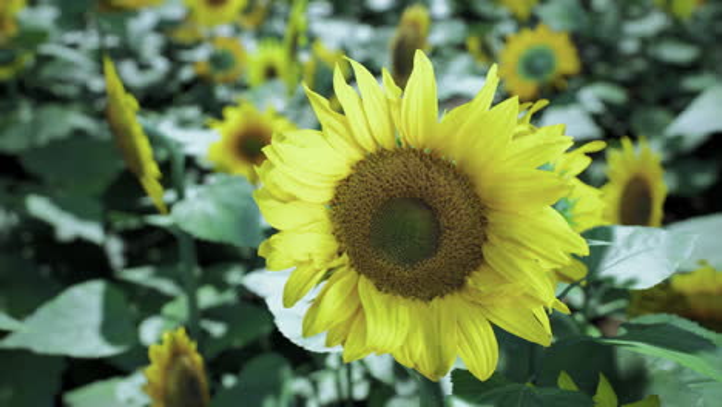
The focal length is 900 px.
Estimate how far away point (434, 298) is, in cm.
56.1
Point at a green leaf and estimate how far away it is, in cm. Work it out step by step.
Pixel: (639, 255)
Opposite edges: (588, 259), (693, 248)
Span in the image = √((693 − 588)² + (259 − 248)²) = 106 px
Physical span ≈ 7.1 cm
Distance = focal length × physical span ÷ span in the image = 900 × 7.1 ÷ 106 = 60.3 cm
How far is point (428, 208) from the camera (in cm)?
57.6
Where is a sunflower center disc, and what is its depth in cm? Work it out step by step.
Pixel: (409, 222)
Opposite edges: (352, 173), (469, 273)
Span in the image = √((469 − 352)² + (273 − 173)²) = 154 px
Physical span ≈ 9.7 cm
Distance = focal length × physical span ÷ span in the image = 900 × 9.7 ÷ 154 = 56.7 cm
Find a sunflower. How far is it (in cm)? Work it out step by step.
Pixel: (418, 224)
Opposite edges: (267, 147), (560, 307)
Span in the image = √((560 − 267)² + (307 − 147)²) = 334 px
Physical span ≈ 20.4 cm
Distance = focal length × physical span ÷ span in the image = 900 × 20.4 ÷ 334 = 55.0 cm
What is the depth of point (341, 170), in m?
0.566
